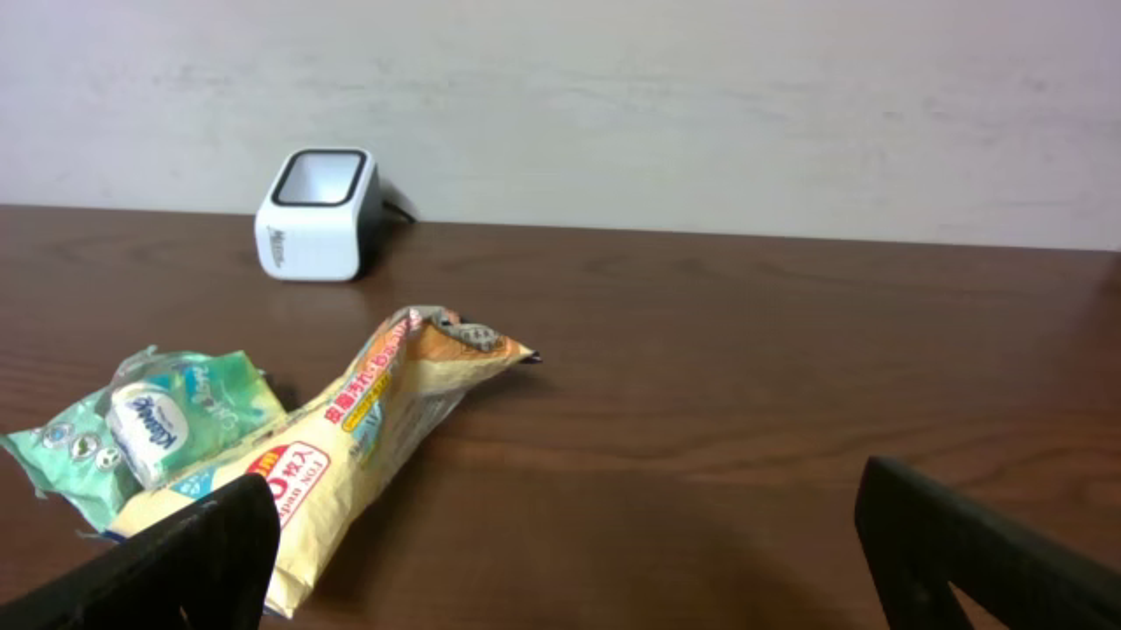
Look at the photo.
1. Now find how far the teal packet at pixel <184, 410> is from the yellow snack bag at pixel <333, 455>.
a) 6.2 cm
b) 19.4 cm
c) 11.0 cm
c
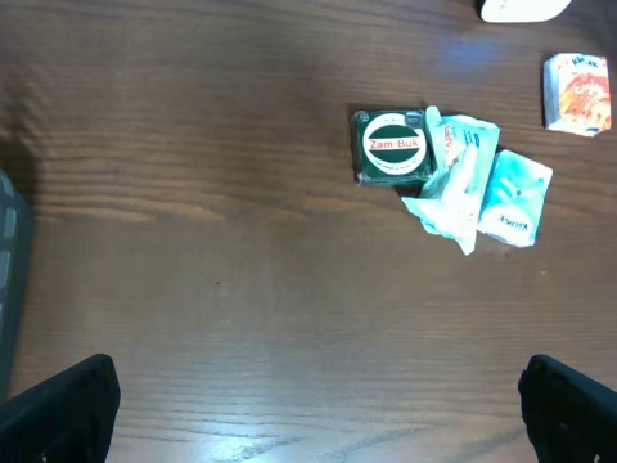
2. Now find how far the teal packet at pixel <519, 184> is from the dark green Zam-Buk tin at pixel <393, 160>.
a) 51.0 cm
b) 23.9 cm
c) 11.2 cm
c
